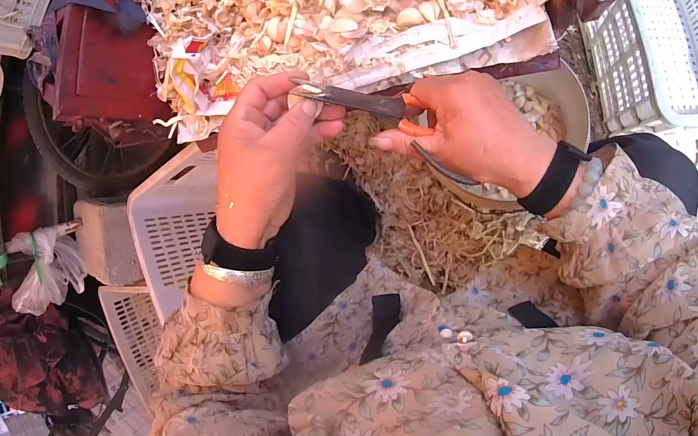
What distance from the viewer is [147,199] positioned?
75.0cm

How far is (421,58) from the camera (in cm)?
32.1

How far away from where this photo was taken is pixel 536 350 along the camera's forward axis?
0.677ft

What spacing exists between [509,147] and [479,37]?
0.144 m

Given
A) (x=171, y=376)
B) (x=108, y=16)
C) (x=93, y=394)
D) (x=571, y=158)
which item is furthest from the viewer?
(x=93, y=394)

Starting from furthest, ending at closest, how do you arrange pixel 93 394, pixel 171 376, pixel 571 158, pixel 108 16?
pixel 93 394 → pixel 108 16 → pixel 171 376 → pixel 571 158

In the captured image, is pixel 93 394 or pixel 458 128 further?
pixel 93 394

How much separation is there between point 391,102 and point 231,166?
0.429 feet

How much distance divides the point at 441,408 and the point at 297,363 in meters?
0.215

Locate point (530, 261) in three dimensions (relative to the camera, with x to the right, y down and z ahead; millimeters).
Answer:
(198, 52, 344)

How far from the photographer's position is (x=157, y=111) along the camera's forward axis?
422 mm

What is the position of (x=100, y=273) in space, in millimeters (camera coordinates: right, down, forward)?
(-595, 151, 670)

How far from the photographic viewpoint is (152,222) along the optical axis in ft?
2.465

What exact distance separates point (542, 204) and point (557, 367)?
0.121m

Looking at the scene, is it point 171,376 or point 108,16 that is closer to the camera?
point 171,376

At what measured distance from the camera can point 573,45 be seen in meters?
0.601

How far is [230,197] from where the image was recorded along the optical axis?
23.4 centimetres

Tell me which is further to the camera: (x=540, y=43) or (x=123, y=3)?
(x=123, y=3)

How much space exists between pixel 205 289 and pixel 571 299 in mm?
322

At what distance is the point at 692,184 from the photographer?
0.199 meters

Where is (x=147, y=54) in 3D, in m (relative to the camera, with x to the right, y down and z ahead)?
(-0.296, -0.224, 0.399)

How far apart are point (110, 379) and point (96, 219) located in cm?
101.9

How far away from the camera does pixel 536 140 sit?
23.5 cm
